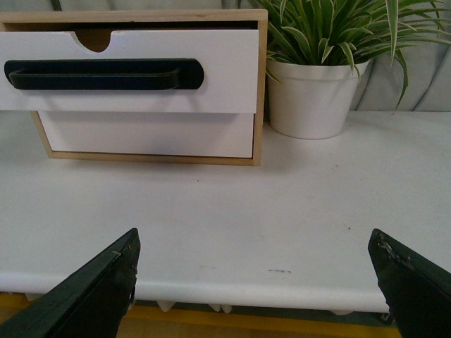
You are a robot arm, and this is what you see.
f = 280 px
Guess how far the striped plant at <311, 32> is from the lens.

About 447 mm

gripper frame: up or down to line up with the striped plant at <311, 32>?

Up

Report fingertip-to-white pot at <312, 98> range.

About 418 mm

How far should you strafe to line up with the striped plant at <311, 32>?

Right: 128 mm

